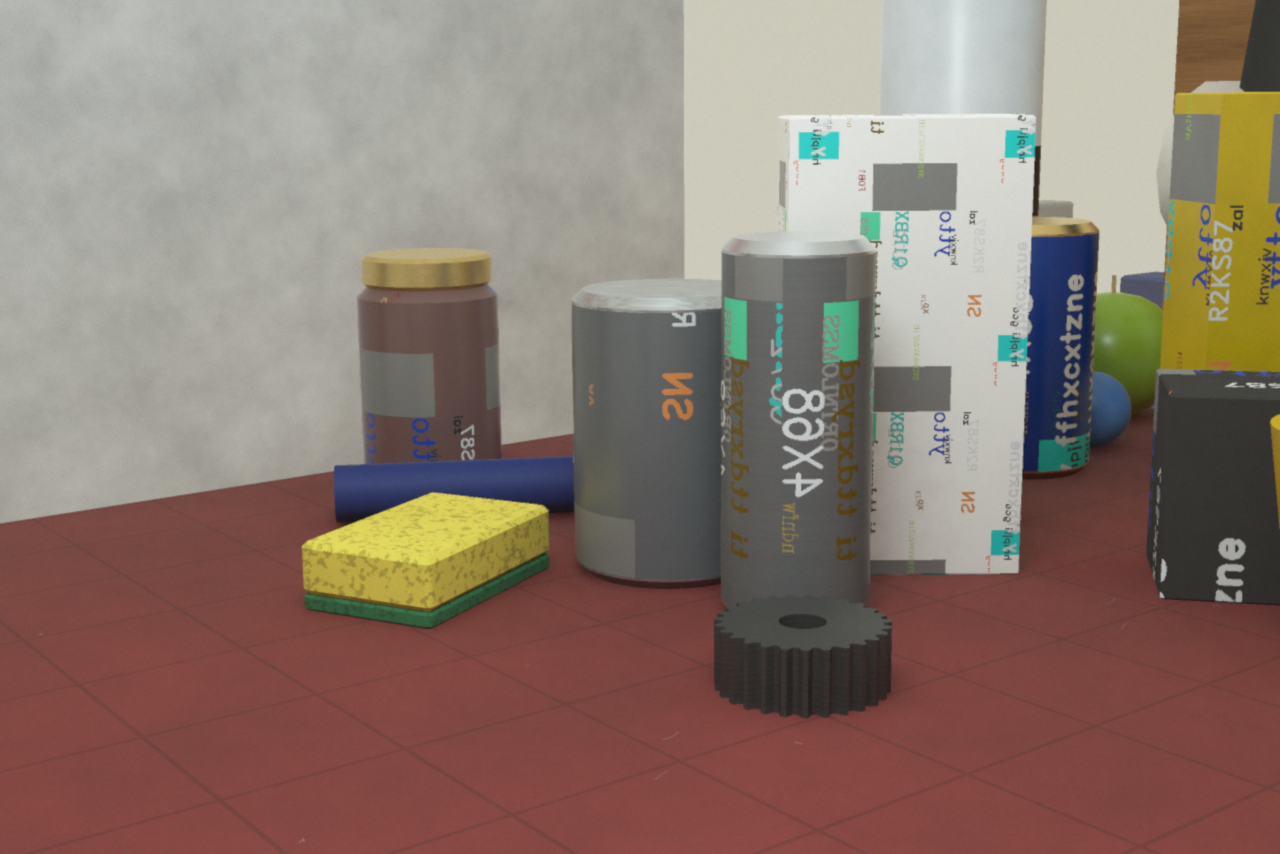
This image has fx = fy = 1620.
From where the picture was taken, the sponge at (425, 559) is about 0.562 metres away.
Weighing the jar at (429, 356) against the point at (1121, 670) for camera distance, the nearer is the point at (1121, 670).
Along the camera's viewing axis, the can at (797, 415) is 0.543 metres out.
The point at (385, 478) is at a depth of 0.700 metres.
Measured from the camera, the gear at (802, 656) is 0.478 metres away.
